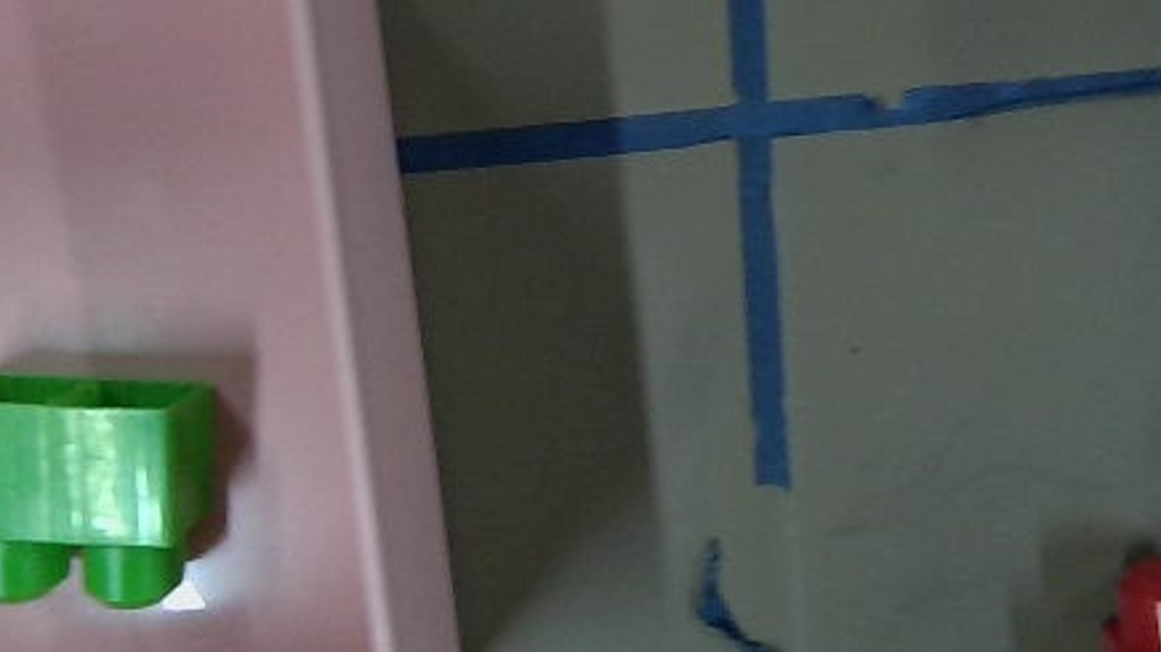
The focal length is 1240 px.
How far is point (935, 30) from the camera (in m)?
0.339
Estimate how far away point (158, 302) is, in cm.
34.7
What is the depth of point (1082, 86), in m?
0.340
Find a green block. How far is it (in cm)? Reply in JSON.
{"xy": [49, 467], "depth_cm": 32.6}
